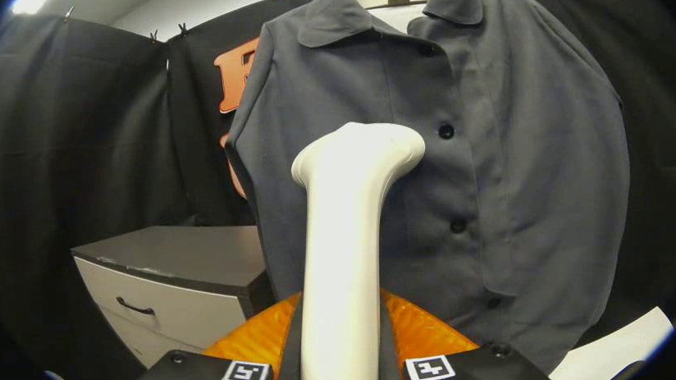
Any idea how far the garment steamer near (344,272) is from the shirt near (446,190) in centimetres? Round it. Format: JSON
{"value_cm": 16}

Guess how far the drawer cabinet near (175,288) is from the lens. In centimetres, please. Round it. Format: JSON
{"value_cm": 31}

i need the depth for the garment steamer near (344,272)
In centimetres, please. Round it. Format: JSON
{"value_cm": 11}

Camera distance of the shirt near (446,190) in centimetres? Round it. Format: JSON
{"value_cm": 23}

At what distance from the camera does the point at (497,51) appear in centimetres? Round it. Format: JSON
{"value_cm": 21}

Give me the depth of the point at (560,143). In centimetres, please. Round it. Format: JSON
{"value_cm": 19}

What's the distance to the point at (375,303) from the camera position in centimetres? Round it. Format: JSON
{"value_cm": 11}

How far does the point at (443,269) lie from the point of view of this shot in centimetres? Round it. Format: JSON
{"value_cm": 24}

